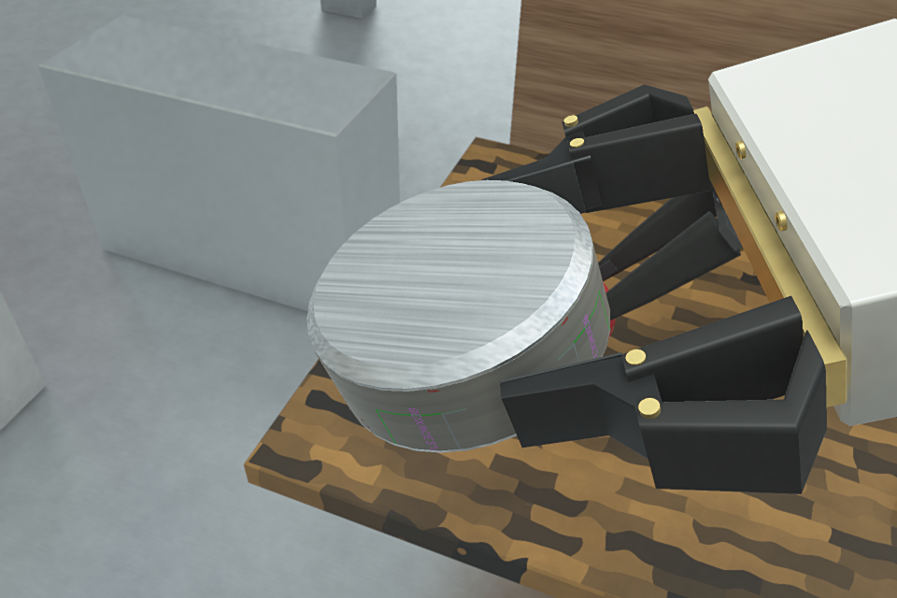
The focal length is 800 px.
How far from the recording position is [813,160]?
20.3 centimetres

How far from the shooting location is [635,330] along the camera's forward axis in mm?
760

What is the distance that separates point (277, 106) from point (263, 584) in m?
0.82

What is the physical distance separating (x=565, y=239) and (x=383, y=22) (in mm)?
2771

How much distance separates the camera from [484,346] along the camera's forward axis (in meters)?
0.20

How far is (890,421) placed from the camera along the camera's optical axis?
685mm

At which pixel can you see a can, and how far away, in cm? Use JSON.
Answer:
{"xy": [457, 310], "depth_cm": 21.0}

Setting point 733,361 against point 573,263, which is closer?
point 733,361

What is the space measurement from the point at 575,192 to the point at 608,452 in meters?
0.43

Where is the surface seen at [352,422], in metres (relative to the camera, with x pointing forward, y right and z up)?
(0.673, -0.080, -0.104)

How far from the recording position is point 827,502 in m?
0.62

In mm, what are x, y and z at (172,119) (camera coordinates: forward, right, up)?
(1514, -520, 339)

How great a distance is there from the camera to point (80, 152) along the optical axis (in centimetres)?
167.7

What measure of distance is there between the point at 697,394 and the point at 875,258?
49 mm

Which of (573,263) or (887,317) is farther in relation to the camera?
(573,263)

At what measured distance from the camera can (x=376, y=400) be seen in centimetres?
21.0

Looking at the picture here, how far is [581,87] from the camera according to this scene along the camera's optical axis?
44.26 inches

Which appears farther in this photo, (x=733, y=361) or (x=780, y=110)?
(x=780, y=110)
